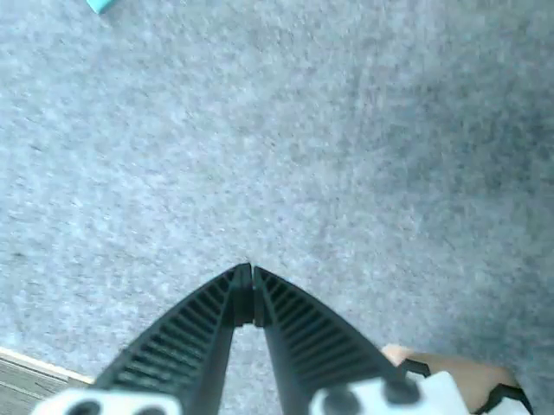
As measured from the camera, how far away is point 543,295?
223 mm

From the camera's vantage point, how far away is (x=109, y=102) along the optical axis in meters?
0.267

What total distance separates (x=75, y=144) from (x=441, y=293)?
10.25 inches

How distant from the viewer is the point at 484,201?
0.735 ft

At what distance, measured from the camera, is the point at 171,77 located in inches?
10.09

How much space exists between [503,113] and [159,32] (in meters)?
0.214

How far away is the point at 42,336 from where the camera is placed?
296 mm

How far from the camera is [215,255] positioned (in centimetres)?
26.2

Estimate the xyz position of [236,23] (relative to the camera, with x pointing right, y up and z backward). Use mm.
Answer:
(-24, 115, -244)

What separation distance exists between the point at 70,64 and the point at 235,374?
0.242m

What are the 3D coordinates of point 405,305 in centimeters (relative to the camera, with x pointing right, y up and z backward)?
(7.8, -5.9, -23.6)

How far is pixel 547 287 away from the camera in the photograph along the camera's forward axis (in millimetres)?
222

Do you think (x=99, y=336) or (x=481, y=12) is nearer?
(x=481, y=12)

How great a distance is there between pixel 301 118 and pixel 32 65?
0.646 feet

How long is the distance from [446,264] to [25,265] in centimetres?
29.5

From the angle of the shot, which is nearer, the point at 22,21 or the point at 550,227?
the point at 550,227

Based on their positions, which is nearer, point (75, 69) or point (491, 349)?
point (491, 349)

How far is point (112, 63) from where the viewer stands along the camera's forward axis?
264mm

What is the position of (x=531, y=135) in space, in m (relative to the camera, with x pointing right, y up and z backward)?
(0.141, 0.040, -0.216)

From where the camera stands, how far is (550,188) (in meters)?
0.217

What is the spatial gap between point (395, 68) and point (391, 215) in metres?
0.086
